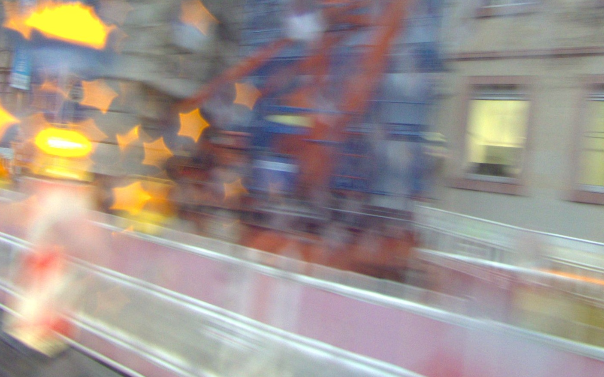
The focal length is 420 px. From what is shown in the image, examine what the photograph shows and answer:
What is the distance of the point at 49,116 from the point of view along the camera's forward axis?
50.2ft

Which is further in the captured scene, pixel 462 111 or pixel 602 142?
pixel 602 142

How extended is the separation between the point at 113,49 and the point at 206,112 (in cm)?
196

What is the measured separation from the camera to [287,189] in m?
4.89

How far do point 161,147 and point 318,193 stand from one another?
7.35 feet

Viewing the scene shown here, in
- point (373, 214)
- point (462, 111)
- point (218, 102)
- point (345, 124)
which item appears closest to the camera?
point (345, 124)

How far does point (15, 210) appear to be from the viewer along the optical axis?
3.00 meters

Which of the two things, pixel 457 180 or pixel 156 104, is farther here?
pixel 457 180

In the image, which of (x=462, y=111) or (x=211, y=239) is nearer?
(x=211, y=239)

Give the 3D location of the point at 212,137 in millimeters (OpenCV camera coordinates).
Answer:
(-1425, -786, 6938)

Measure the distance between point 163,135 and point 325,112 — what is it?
7.36 feet

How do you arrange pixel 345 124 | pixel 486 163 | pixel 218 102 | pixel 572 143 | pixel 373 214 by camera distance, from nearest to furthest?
pixel 345 124, pixel 218 102, pixel 572 143, pixel 373 214, pixel 486 163

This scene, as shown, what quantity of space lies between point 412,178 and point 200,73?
555cm

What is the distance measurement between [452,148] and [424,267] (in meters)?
3.52

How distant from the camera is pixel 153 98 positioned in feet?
15.7

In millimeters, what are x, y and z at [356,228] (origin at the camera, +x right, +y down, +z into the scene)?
(1339, 947, 10228)

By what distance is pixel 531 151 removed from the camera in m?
8.10

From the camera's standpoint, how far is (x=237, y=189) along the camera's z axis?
5202 mm

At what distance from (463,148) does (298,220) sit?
4.96 m

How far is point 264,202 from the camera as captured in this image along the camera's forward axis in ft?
15.9

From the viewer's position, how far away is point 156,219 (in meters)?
2.97

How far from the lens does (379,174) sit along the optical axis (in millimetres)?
9926

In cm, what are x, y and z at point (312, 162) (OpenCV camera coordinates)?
(14, -31, 525)
